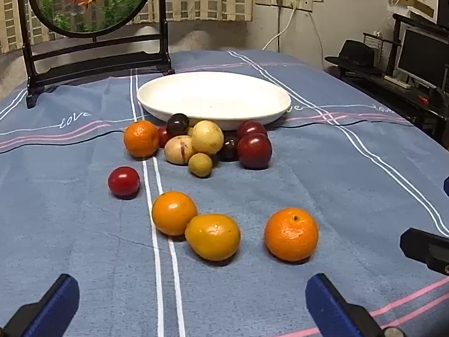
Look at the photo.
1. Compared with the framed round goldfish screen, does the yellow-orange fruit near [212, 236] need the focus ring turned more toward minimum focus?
yes
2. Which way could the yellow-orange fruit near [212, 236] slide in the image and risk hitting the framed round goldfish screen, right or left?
left
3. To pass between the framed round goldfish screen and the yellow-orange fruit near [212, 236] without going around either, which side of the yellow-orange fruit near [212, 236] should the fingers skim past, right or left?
left
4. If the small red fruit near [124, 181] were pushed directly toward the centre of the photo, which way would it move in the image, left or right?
right
